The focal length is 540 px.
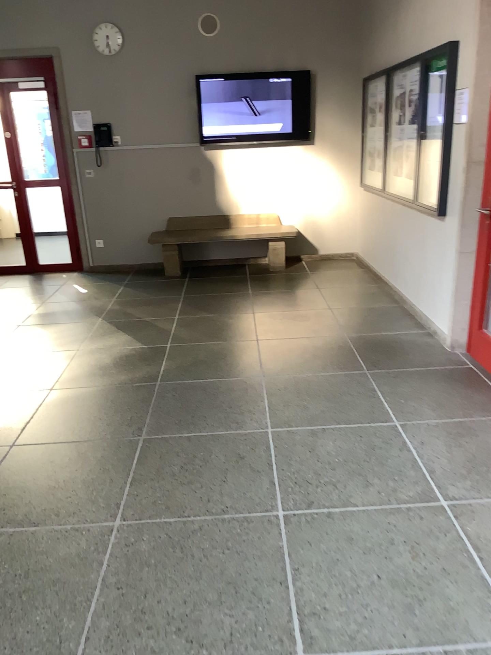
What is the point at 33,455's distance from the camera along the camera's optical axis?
2.80 metres

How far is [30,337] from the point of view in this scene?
176 inches

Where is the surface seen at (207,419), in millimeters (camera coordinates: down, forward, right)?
(529, 3062, -221)

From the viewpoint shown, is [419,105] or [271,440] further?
[419,105]

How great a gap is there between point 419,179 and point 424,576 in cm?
311

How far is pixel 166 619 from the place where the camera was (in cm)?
180

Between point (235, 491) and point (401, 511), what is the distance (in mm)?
717

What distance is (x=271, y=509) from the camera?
2312mm

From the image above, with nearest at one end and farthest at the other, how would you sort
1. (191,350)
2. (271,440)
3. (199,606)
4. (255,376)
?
(199,606), (271,440), (255,376), (191,350)

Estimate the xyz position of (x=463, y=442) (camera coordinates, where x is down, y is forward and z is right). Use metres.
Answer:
(0.58, 2.72, 1.08)

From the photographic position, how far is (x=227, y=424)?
118 inches

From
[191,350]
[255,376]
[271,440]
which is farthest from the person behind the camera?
[191,350]

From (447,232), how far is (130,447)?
101 inches

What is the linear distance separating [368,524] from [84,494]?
1.26 meters

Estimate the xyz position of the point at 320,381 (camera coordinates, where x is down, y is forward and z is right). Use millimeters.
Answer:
(355, 3475, 467)

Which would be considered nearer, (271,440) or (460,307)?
(271,440)

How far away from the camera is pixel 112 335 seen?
4.44m

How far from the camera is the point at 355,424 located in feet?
9.66

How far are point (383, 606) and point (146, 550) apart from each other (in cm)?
90

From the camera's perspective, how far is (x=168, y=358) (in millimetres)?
3951

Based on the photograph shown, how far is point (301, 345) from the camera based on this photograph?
4.06 metres

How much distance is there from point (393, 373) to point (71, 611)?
7.80 ft

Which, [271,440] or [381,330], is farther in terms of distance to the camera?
[381,330]
